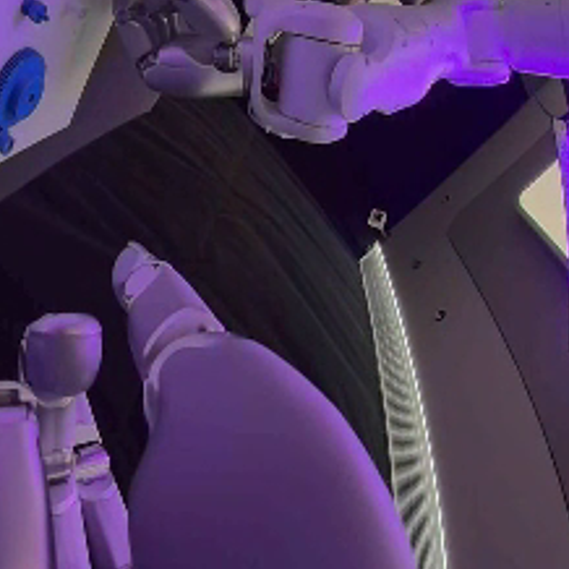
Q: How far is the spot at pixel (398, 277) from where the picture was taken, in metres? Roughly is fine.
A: 2.52 metres
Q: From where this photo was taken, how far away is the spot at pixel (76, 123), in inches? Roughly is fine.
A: 17 inches
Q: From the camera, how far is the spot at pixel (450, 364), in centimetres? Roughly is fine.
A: 177 centimetres
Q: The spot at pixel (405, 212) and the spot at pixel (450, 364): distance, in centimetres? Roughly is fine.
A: 135 centimetres
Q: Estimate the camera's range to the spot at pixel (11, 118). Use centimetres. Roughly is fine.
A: 23 centimetres
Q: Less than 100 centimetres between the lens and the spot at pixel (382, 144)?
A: no
